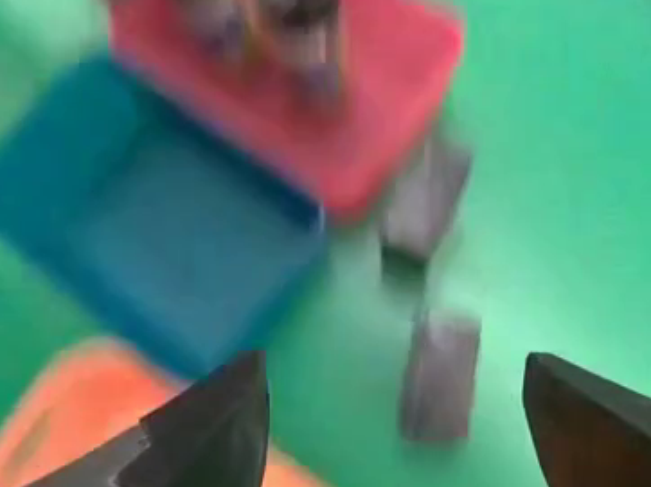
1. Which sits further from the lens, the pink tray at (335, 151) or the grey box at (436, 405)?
the pink tray
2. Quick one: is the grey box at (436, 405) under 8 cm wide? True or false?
true
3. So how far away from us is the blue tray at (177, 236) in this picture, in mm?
381 mm
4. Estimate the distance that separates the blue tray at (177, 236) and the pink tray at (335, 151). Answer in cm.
12.3 cm
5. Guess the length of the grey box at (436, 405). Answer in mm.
56 mm
